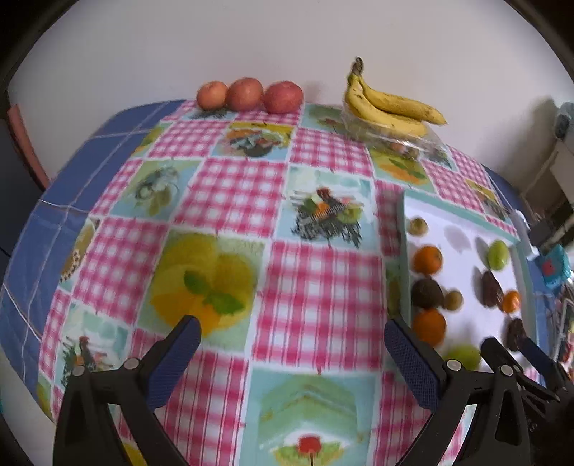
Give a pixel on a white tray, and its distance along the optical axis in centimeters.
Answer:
(462, 229), 26.3 centimeters

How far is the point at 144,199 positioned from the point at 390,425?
0.388 metres

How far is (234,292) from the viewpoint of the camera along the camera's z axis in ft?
0.654

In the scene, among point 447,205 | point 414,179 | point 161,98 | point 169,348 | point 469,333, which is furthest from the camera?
point 161,98

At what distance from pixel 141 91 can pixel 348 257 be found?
0.669 metres

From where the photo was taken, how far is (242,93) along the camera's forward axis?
33.2 cm

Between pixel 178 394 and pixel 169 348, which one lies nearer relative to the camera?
pixel 169 348

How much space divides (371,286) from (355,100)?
0.282 meters

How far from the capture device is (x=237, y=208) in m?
0.248

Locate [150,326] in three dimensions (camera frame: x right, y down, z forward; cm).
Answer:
(-13.4, 7.2, 17.2)

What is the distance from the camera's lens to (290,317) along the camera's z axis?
7.59 inches

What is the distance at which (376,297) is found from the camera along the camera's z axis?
20.8 centimetres

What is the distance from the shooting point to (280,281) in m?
0.209

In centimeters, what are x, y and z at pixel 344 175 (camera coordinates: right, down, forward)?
(7.4, -10.6, 28.5)

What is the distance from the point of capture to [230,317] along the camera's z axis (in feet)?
0.615

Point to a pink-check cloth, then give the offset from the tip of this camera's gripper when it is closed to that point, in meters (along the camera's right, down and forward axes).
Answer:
[229,186], offset (-0.077, -0.118, 0.133)

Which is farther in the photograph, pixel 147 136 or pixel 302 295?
pixel 147 136

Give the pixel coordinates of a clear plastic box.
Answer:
[398, 138]

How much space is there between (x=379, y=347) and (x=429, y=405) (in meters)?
0.137

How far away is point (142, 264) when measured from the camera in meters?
0.202
